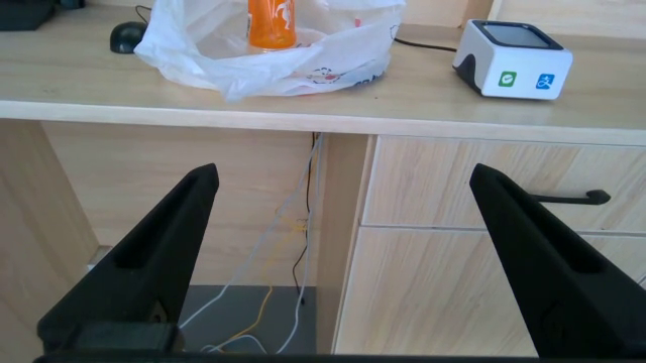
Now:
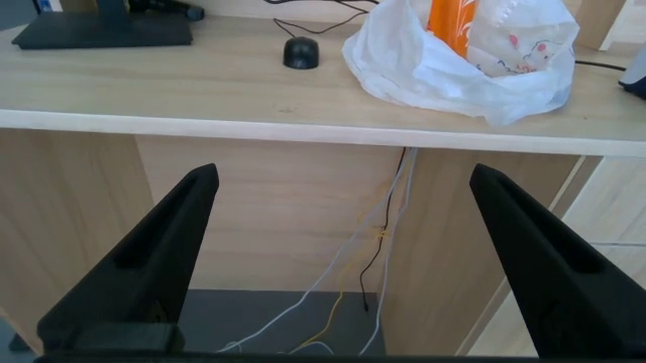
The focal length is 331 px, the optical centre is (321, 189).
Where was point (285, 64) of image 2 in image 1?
[111, 48]
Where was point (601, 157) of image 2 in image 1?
[376, 136]
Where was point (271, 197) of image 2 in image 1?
hidden
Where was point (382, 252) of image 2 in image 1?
[309, 245]
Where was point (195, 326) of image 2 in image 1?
hidden
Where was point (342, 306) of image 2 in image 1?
[272, 299]
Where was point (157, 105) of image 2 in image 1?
out of view
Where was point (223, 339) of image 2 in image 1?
hidden
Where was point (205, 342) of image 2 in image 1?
hidden
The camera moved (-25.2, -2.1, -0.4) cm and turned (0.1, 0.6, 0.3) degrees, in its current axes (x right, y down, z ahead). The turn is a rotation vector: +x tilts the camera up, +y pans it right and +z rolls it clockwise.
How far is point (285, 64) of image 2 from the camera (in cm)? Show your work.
Match in image 1: (111, 48)
Lens distortion: small
Without the rotation = (111, 48) rotated by (-0.1, -0.6, -0.3) degrees = (106, 49)
Shift in x = 106 - 285 = -179 px
Pixels from centre = 106 - 321 = -215 px
Depth = (focal length * move right - pixels from centre * move ahead) / shift = (331 * (-25.2) - (-215) * (-0.4)) / (-179) = (-8341.2 - 86) / (-179) = -8427.2 / (-179) = 47.1 cm
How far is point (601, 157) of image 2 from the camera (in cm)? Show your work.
Match in image 1: (376, 136)
Lens distortion: small
Without the rotation = (376, 136) rotated by (-0.1, -0.6, -0.3) degrees = (372, 136)
Shift in x = 372 - 601 = -229 px
Pixels from centre = 372 - 321 = 51 px
Depth = (focal length * move right - pixels from centre * move ahead) / shift = (331 * (-25.2) - 51 * (-0.4)) / (-229) = (-8341.2 - (-20.4)) / (-229) = -8320.8 / (-229) = 36.3 cm
